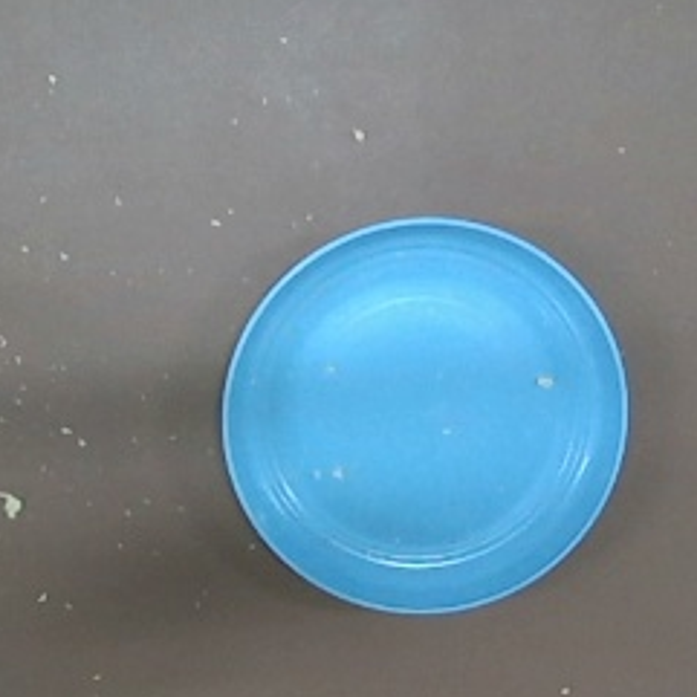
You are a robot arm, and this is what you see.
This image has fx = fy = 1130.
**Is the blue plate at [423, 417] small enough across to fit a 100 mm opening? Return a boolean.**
false

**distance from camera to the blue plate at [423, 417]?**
566 mm

